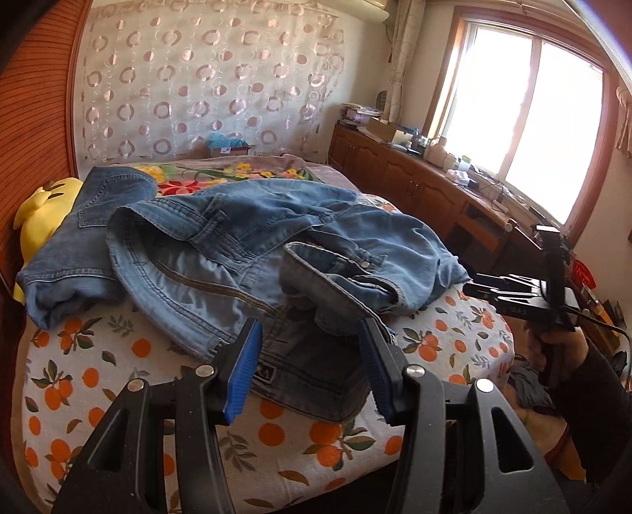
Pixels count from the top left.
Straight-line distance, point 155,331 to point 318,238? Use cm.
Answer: 22.8
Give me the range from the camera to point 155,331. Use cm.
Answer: 18.9
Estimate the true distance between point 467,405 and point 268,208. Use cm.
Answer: 30.1
